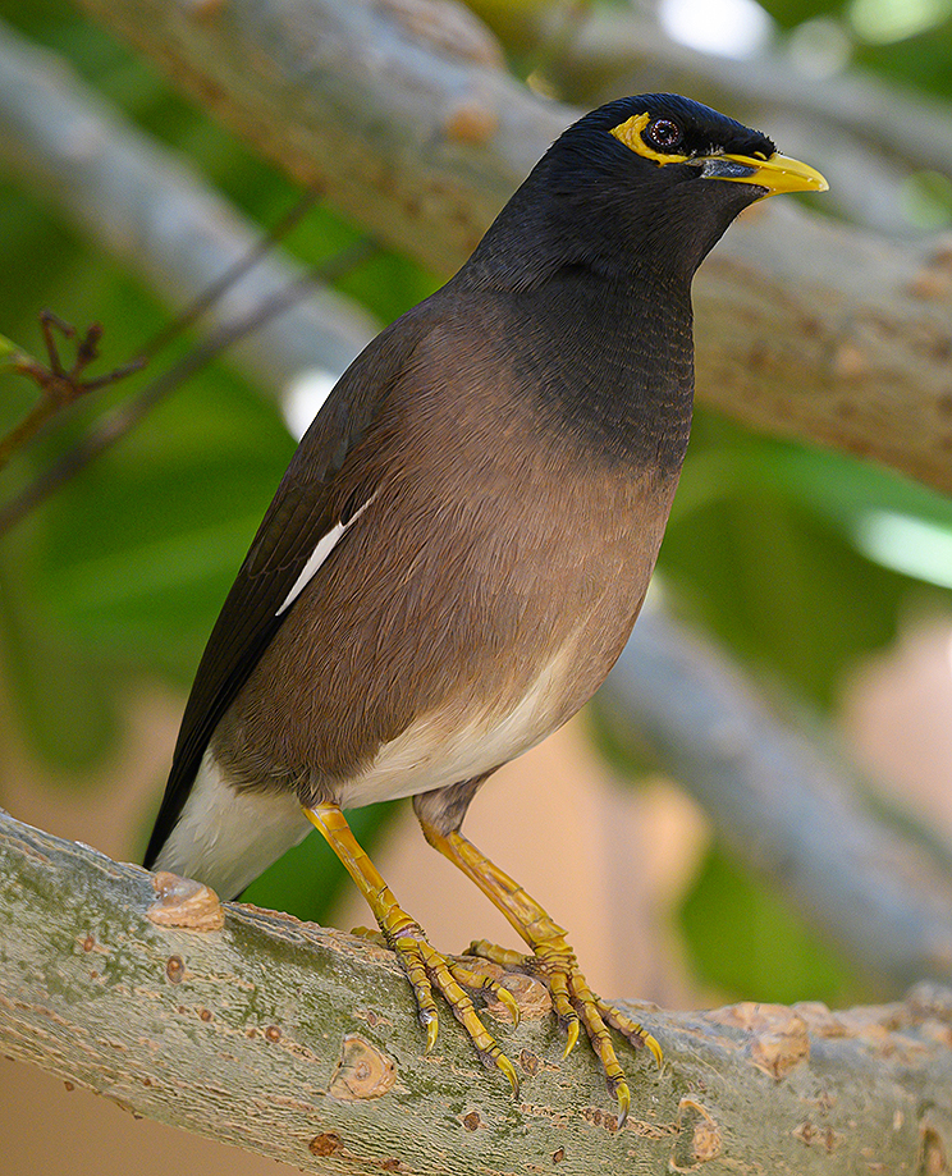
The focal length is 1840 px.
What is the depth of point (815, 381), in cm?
47.2
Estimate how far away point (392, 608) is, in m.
0.374
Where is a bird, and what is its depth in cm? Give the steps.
Location: (467, 547)
Opposite edges: (337, 854), (667, 94)
Size in the image = sqrt((667 - 337)**2 + (854 - 94)**2) = 829 px
True size ~ 17.2 cm
Depth = focal length * true size / size in the image = 1840 * 17.2 / 829 = 38.2 cm
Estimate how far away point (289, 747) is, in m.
0.391
